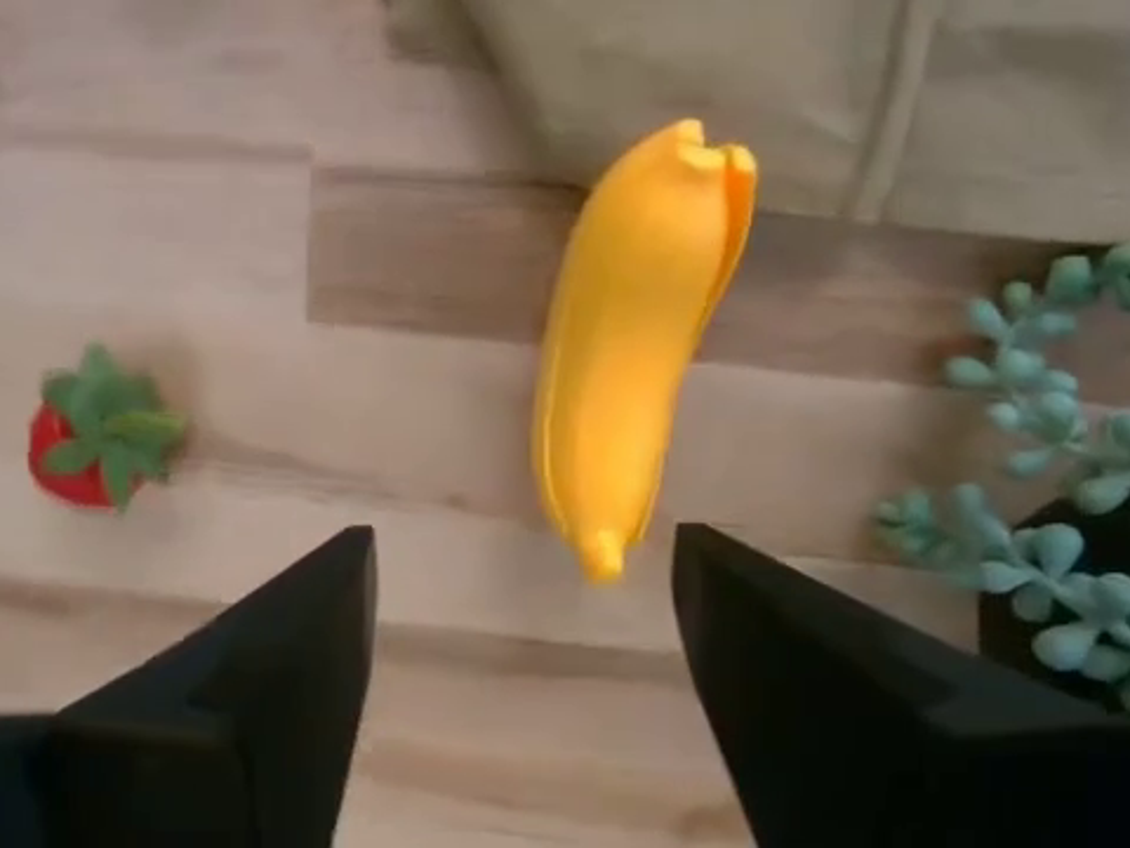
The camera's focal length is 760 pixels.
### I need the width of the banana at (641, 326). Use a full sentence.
Measured across, the banana at (641, 326) comes to 32 mm.

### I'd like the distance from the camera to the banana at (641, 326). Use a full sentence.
The z-distance from the camera to the banana at (641, 326) is 158 mm.

